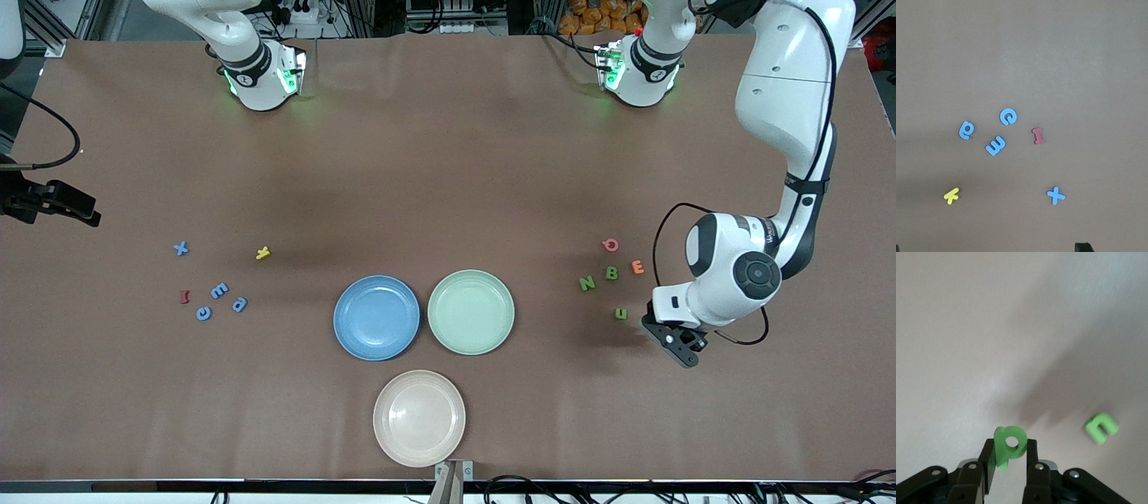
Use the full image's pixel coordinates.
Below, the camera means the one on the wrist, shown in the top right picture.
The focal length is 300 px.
### What lateral and vertical jog brings the TCP onto the line toward the dark red letter at pixel (1038, 137) (millimetres)? Roughly is fine.
right: 75, then up: 17

### What's the straight-line gap from fingertip to the yellow letter at pixel (950, 197) (millimetres)? Roughly is fine. Leave out the unit.
438

### the depth at the dark red letter at pixel (1038, 137) (millimetres)? Roughly is fine. Leave out the unit.
582

